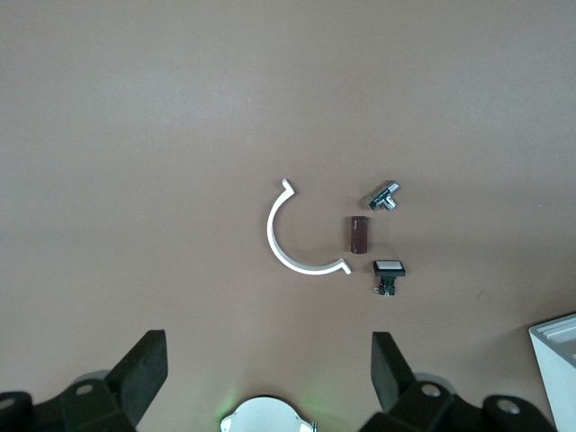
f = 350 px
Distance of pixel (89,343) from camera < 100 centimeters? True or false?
True
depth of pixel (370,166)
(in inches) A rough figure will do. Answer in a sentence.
Relative to the camera, pixel (370,166) sits at a depth of 23 inches.
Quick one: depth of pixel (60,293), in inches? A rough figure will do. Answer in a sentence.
Pixel (60,293) has a depth from the camera of 27 inches.
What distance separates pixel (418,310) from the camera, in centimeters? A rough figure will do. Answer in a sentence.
From the viewpoint of this photo, pixel (418,310) is 64 centimeters away.
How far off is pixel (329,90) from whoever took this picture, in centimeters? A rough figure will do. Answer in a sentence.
The distance between the lens and pixel (329,90) is 56 centimeters.
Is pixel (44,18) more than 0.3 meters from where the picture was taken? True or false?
True
